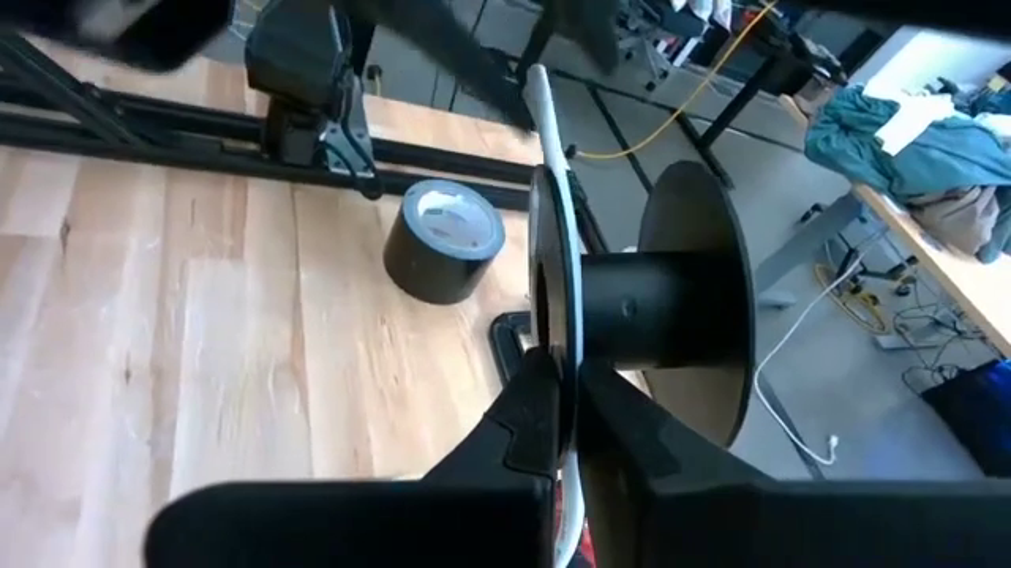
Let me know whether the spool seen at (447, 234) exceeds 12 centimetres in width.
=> no
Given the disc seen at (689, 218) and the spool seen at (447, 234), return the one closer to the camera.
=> disc
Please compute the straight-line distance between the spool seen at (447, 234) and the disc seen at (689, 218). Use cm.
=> 37.8
